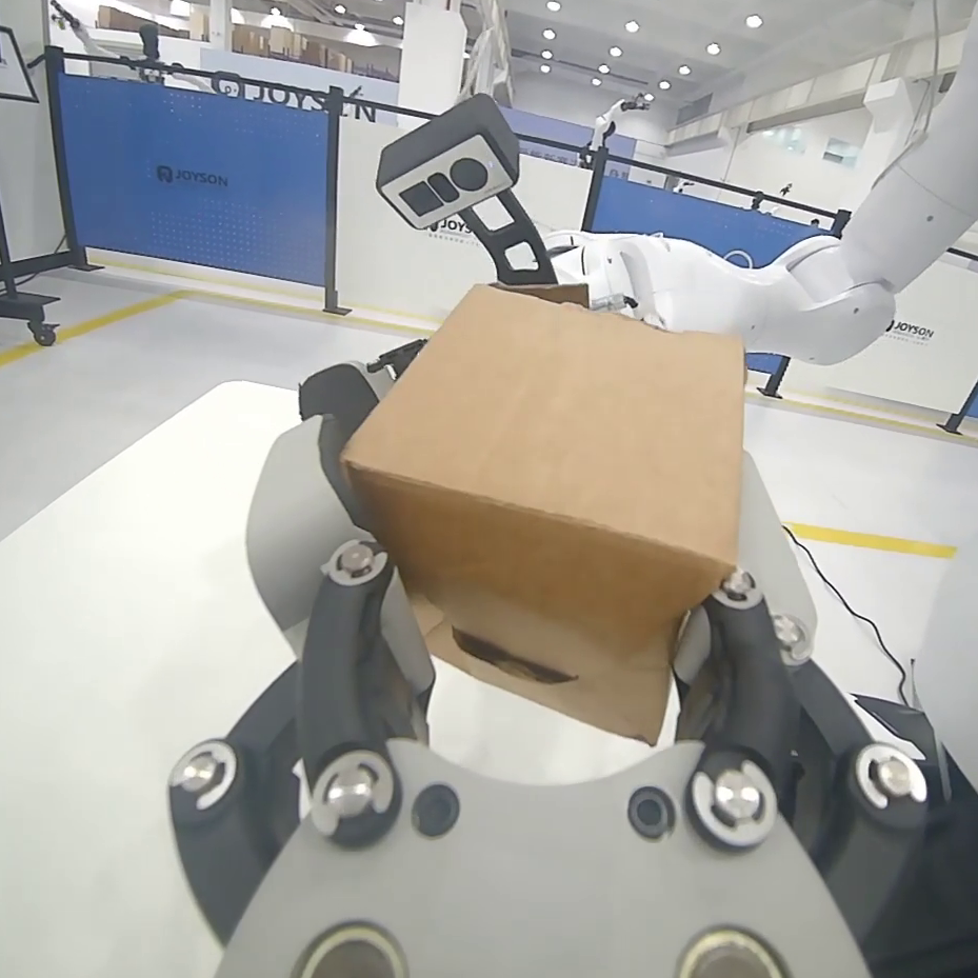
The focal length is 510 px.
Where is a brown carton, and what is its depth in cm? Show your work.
Pixel: (549, 476)
Opposite edges: (373, 411), (734, 561)
Span in pixels = √((734 − 373)² + (561 − 411)²) = 391 px
Actual span ≈ 7.4 cm
Distance from the camera = focal length × actual span ÷ span in pixels = 510 × 7.4 ÷ 391 = 9.7 cm
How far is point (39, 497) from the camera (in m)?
1.231
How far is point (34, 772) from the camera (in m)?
0.245
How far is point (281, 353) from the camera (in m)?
2.366
